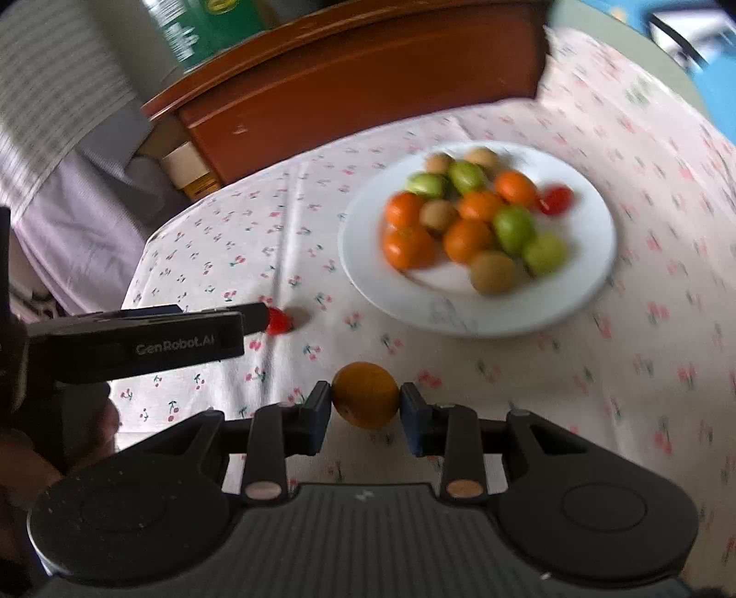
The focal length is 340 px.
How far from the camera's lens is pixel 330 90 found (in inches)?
12.84

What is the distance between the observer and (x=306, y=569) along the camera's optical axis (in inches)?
1.49

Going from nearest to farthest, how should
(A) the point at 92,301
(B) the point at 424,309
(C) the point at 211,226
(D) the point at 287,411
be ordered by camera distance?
1. (D) the point at 287,411
2. (B) the point at 424,309
3. (C) the point at 211,226
4. (A) the point at 92,301

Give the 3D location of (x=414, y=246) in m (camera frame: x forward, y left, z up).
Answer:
(0.218, -0.032, 0.041)

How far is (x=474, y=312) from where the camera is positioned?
0.625 ft

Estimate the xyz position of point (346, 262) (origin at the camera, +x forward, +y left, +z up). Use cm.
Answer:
(24.1, 1.3, 3.3)

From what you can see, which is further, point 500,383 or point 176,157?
point 176,157

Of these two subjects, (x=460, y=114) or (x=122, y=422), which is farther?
(x=460, y=114)

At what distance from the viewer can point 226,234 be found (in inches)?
13.93

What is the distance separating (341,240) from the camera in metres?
0.26

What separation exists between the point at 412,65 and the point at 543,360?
329 millimetres

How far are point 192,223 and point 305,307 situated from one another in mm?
258

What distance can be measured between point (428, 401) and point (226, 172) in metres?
0.39

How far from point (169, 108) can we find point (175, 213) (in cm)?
30.0

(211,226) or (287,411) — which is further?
(211,226)

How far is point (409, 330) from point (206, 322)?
0.12 m

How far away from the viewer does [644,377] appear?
139 mm

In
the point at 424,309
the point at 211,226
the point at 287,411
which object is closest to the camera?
the point at 287,411

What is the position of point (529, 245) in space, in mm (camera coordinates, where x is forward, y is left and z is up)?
(189, -100, 39)

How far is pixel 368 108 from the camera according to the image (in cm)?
34.9

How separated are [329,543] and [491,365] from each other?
155mm

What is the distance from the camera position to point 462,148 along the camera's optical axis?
0.28 m

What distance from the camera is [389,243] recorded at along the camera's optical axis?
224 mm
